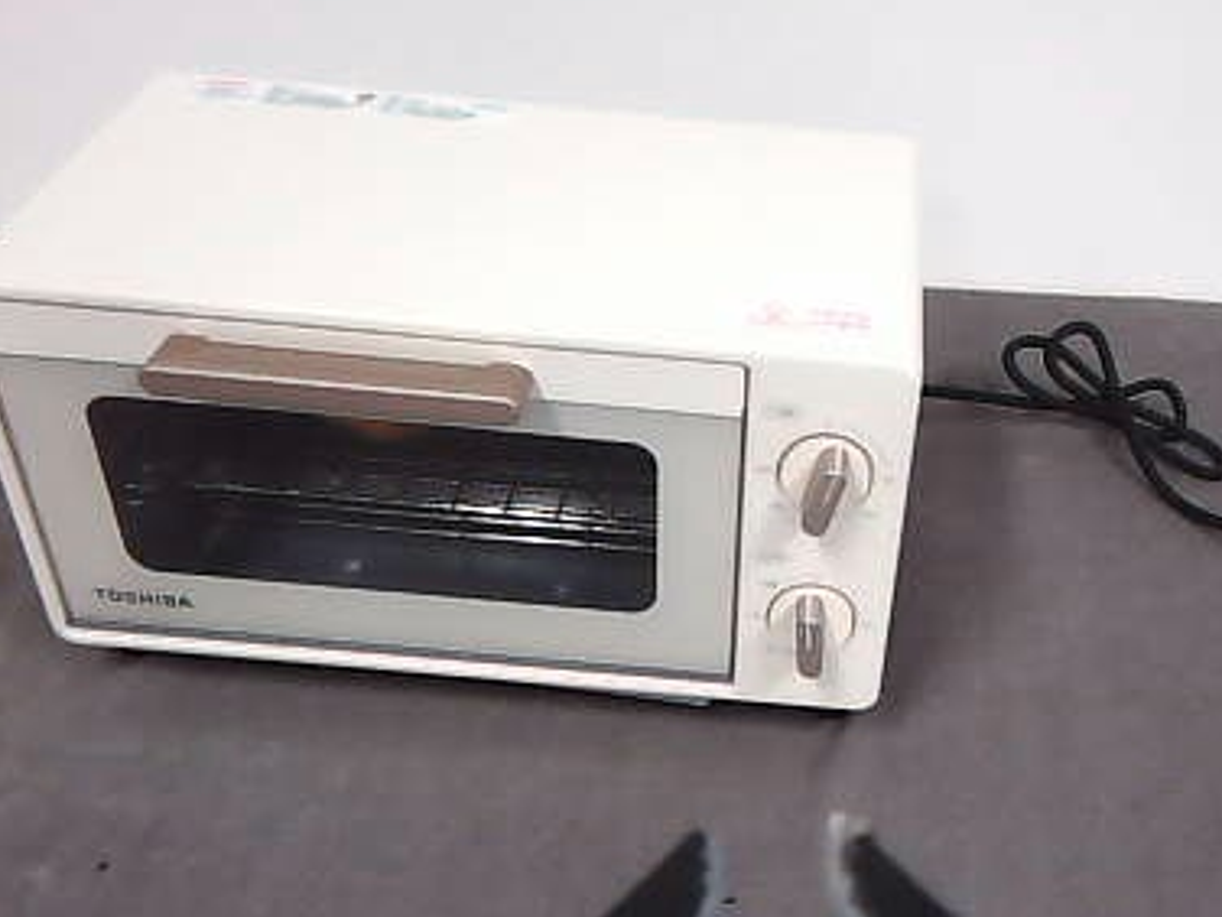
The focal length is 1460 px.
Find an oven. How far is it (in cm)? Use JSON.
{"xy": [427, 395], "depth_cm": 52.5}
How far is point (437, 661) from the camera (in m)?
0.644
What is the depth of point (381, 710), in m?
0.660
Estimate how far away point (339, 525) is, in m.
0.619
